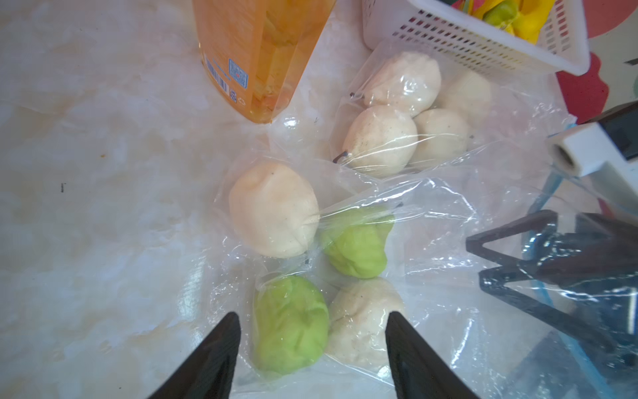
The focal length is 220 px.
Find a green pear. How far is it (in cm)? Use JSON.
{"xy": [292, 324], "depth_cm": 16.9}
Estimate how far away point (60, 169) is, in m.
0.183
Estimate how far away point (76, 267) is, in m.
0.179
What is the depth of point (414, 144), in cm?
23.7
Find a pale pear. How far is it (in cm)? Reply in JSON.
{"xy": [362, 317], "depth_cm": 19.1}
